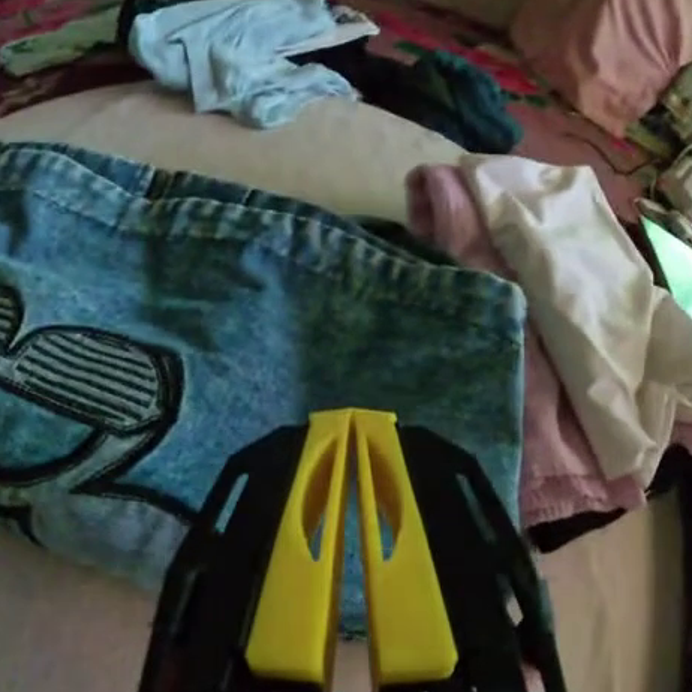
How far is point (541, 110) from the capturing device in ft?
3.622

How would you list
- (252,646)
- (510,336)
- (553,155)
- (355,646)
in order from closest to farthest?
(252,646)
(355,646)
(510,336)
(553,155)

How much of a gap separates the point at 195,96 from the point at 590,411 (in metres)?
0.587

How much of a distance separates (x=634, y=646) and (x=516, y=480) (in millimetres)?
215

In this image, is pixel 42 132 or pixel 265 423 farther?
pixel 42 132

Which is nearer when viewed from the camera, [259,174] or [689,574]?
[689,574]

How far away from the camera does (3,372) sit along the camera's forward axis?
0.187 meters

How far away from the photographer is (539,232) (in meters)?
0.323

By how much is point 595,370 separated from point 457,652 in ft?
0.925

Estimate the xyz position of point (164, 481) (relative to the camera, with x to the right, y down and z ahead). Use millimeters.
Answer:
(-93, 66, 192)

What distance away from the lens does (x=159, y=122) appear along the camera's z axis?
1.579 feet

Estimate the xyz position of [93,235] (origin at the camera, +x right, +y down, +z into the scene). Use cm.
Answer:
(-20.3, -9.6, 30.3)

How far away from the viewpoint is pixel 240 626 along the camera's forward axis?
57 mm

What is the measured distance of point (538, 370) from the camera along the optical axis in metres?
0.302

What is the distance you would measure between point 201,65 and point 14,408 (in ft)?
1.754

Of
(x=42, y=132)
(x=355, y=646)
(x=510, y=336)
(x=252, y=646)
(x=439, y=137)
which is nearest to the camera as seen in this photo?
(x=252, y=646)

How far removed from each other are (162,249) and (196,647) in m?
0.302

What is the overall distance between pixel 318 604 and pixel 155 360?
20.5 centimetres

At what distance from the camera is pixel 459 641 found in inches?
2.15

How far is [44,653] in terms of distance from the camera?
0.169 meters

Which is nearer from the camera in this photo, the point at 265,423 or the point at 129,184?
the point at 265,423

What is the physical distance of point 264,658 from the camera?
0.172 feet

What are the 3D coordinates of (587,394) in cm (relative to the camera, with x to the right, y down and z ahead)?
(17.8, 3.0, 27.6)
